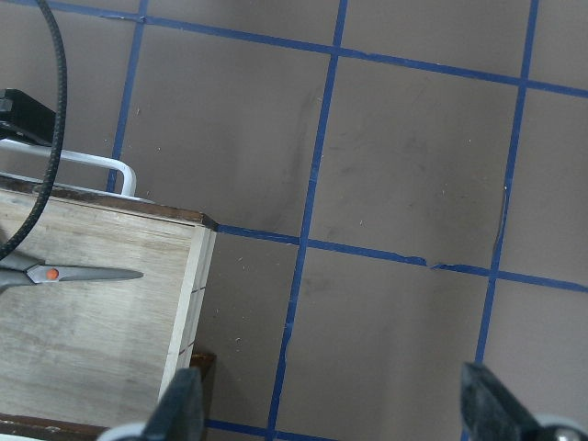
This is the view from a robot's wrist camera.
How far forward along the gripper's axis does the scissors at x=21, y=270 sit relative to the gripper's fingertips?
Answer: I'd say 23.2 centimetres.
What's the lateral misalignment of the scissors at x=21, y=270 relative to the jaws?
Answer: Around 26.9 centimetres to the left.
